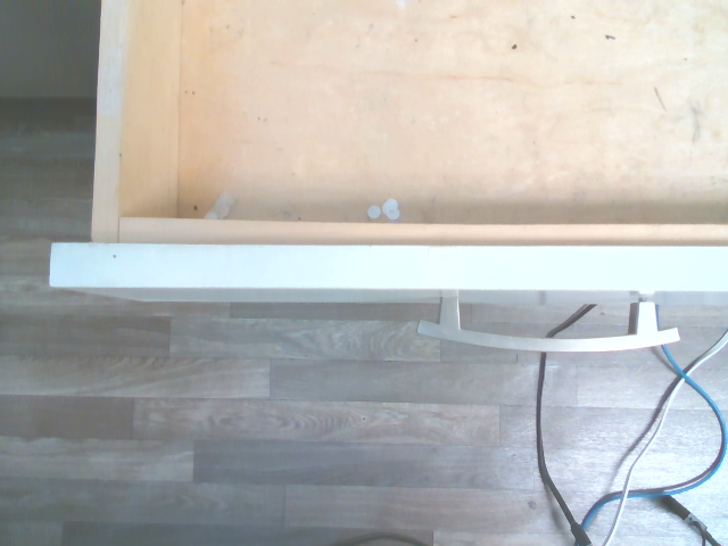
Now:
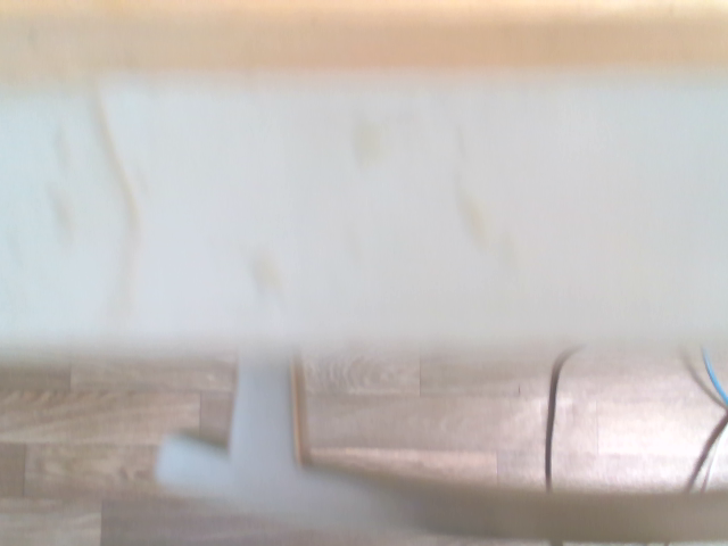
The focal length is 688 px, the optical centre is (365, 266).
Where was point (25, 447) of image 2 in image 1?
[133, 401]
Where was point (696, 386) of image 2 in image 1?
[653, 355]
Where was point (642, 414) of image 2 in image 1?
[611, 377]
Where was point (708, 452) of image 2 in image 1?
[661, 406]
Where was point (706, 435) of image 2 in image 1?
[661, 393]
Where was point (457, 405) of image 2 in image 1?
[469, 369]
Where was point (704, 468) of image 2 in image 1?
[658, 418]
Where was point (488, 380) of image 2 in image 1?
[493, 350]
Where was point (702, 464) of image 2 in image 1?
[657, 415]
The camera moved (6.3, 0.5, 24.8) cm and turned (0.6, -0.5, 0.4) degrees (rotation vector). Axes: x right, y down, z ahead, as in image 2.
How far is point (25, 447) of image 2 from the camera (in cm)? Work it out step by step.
In image 1: (133, 401)
Lens distortion: small
Corrected for the turn = (133, 401) rotated by (-0.6, 0.5, -0.4) degrees = (140, 410)
Shift in x = 140 - 25 = 115 px
Pixels from centre = 140 - 365 = -225 px
Depth = (focal length · move right - pixels from centre · move ahead) / shift = (688 · 6.3 - (-225) · 24.8) / 115 = (4334.4 - (-5580)) / 115 = 9914.4 / 115 = 86.2 cm
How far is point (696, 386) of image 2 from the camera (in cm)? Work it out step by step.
In image 1: (653, 355)
Lens distortion: small
Corrected for the turn = (653, 355) rotated by (-0.6, 0.5, -0.4) degrees = (661, 361)
Shift in x = 661 - 696 = -35 px
Pixels from centre = 661 - 365 = 296 px
Depth = (focal length · move right - pixels from centre · move ahead) / shift = (688 · 6.3 - 296 · 24.8) / (-35) = (4334.4 - 7340.8) / (-35) = -3006.4 / (-35) = 85.9 cm
